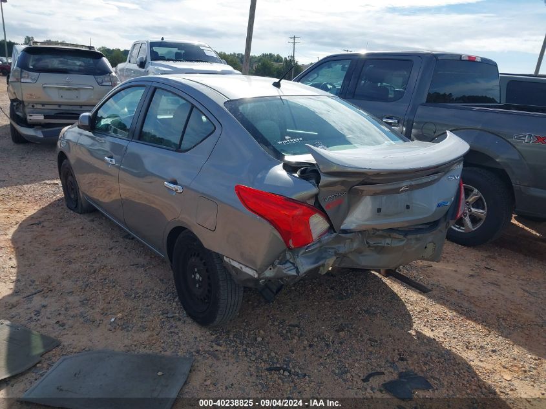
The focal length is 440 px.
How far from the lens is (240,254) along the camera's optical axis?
8.64 ft

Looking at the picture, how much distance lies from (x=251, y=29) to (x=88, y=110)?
31.9 ft

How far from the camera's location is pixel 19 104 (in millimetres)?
8086

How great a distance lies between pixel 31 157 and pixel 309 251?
7103 mm

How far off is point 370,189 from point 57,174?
5.89 m

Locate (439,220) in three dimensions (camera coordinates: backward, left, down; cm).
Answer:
(-301, -113, 11)

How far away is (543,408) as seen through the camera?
261cm

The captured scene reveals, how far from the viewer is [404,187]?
2.68 metres

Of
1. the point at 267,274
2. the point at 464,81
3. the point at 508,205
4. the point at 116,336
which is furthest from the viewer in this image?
the point at 464,81

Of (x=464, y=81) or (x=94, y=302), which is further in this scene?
(x=464, y=81)

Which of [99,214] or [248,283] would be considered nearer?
[248,283]

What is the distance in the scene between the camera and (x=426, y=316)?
3.47 metres

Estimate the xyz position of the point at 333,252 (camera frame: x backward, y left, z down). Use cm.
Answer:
(-261, -35, 29)

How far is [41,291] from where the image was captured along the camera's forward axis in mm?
3574

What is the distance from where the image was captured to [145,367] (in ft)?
8.94

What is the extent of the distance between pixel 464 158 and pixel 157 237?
3488 mm

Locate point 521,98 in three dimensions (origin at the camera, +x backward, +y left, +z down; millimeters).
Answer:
(-7363, -4132, -1760)

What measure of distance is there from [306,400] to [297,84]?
2.60m

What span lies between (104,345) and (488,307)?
3.02 metres

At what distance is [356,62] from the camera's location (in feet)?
19.3

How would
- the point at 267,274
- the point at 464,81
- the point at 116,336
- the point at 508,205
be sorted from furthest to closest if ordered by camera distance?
1. the point at 464,81
2. the point at 508,205
3. the point at 116,336
4. the point at 267,274

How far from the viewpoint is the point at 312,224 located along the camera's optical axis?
8.18 ft
